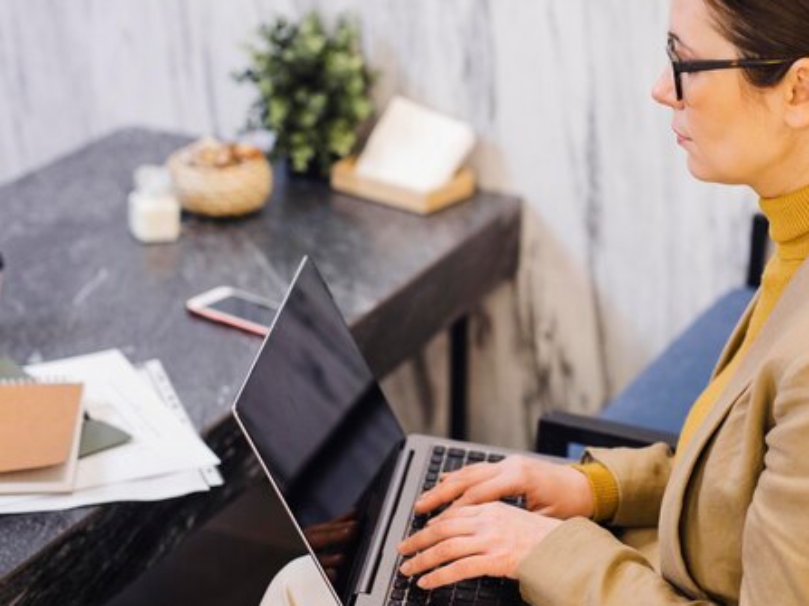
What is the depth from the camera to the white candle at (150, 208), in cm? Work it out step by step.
Opposite edges: (154, 164), (154, 244)
Actual span across the view ~ 12.0 cm
Span in the image = 244 - 164 = 80 px
Focal length ~ 1390 px
Distance = focal length * actual span / span in the image = 1390 * 12.0 / 80 = 208.5 cm
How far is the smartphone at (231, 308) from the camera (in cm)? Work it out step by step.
Opposite edges: (188, 299), (271, 326)
Actual span across the view ~ 11.9 cm
Span in the image = sqrt((271 - 188)**2 + (326 - 299)**2) = 87 px
Distance = focal length * actual span / span in the image = 1390 * 11.9 / 87 = 190.1 cm
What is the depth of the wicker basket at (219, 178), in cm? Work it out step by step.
Opposite edges: (170, 178), (273, 178)
Actual span across the view ~ 16.1 cm
Span in the image = 273 - 170 = 103 px
Distance = focal length * actual span / span in the image = 1390 * 16.1 / 103 = 217.3 cm
